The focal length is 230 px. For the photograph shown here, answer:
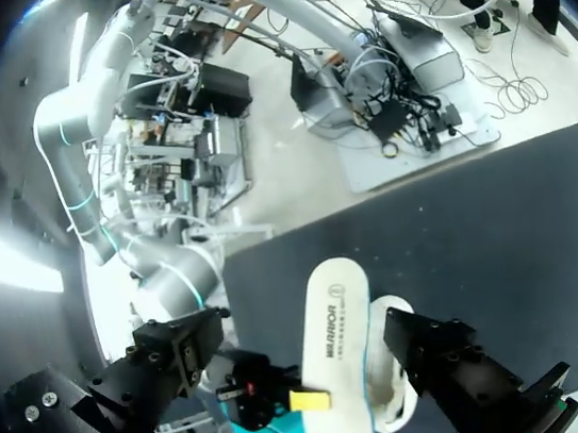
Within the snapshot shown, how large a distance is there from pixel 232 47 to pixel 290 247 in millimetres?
3226

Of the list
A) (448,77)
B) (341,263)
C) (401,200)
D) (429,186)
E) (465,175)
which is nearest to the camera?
(341,263)

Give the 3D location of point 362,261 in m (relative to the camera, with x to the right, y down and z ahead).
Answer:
(0.117, 0.071, 0.341)

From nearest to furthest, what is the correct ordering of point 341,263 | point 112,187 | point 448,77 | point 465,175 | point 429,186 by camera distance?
1. point 341,263
2. point 465,175
3. point 429,186
4. point 448,77
5. point 112,187

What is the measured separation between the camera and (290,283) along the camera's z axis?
1.565 feet

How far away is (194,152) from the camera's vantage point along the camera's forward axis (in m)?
1.813

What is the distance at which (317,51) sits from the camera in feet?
4.303

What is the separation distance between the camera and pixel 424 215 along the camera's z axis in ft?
0.876

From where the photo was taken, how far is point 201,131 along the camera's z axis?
6.364 feet

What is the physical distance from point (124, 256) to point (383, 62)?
1.079 metres

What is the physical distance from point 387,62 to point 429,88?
218mm

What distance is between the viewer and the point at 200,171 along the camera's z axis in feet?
7.277

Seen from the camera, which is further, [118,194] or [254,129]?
[254,129]

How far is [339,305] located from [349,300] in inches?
0.48

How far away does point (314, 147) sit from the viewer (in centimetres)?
138.6

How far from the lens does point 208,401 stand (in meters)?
1.079

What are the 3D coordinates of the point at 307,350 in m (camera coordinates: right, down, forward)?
(0.017, 0.133, 0.195)

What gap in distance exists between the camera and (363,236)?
13.41 inches

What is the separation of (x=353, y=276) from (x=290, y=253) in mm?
296

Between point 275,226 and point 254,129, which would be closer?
point 275,226

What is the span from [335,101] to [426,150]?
1.435ft

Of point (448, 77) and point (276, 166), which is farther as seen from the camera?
point (276, 166)

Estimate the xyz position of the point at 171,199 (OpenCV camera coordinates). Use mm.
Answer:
(-1774, -283, 3087)
